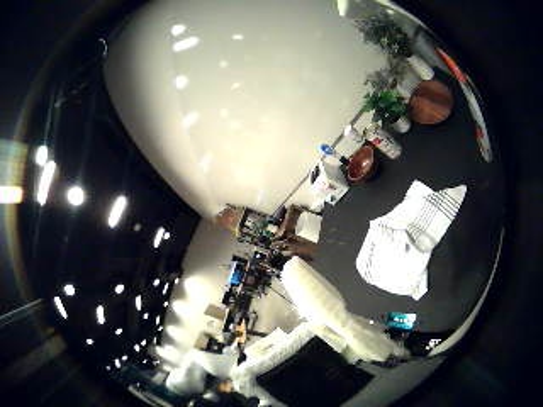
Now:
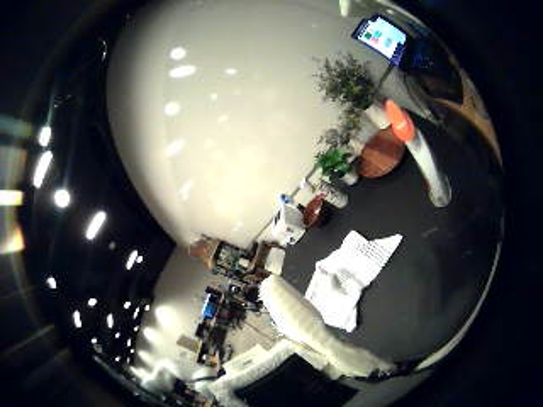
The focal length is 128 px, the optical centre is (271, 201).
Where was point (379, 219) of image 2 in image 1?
[441, 168]
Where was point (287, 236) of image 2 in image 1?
[328, 194]
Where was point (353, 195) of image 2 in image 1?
[407, 144]
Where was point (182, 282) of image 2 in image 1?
[209, 252]
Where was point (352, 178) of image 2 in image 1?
[404, 125]
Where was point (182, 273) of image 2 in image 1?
[209, 244]
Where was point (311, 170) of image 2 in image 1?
[352, 119]
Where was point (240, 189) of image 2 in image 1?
[267, 146]
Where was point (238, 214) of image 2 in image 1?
[265, 177]
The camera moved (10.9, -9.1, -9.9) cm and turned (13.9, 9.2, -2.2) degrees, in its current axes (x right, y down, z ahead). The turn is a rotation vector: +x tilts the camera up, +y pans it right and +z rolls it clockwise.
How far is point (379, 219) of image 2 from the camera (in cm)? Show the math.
Match in image 1: (441, 168)
Lens distortion: too large to triangulate
Depth by eye ≈ 36.3 cm
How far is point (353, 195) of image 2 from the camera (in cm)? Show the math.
Match in image 1: (407, 144)
Lens distortion: too large to triangulate
Depth by eye ≈ 55.1 cm
